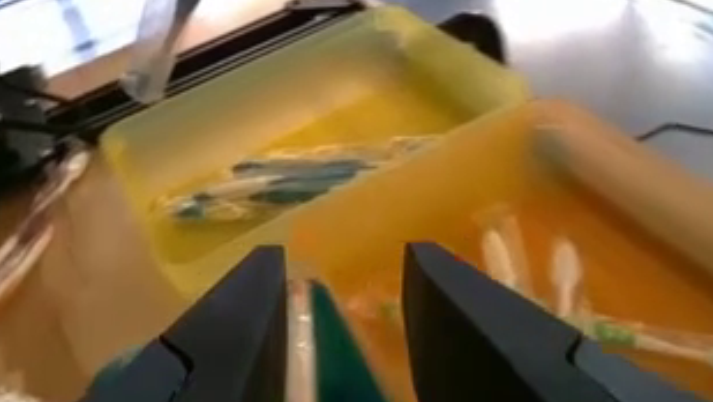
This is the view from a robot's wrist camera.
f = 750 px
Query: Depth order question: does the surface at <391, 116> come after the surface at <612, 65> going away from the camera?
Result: No.
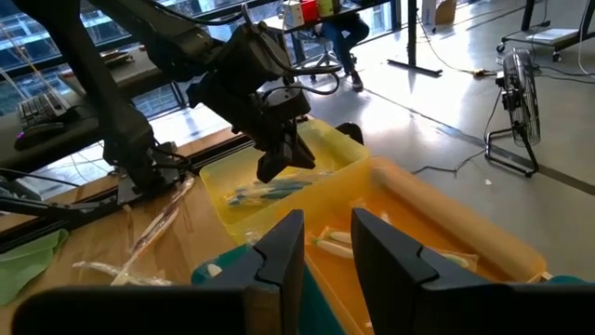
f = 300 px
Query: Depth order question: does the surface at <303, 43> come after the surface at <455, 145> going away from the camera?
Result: Yes.
